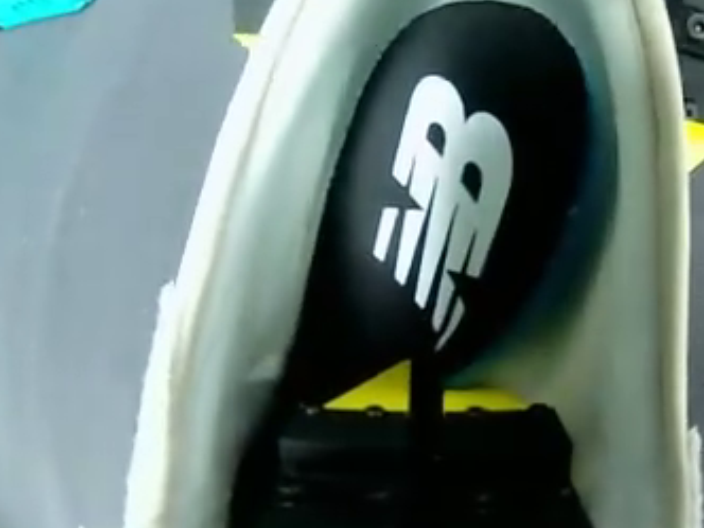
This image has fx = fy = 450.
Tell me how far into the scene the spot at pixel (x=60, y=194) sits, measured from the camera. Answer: ~19.2 cm
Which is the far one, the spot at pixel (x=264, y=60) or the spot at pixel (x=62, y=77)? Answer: The spot at pixel (x=62, y=77)
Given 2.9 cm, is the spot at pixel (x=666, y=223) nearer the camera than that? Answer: No
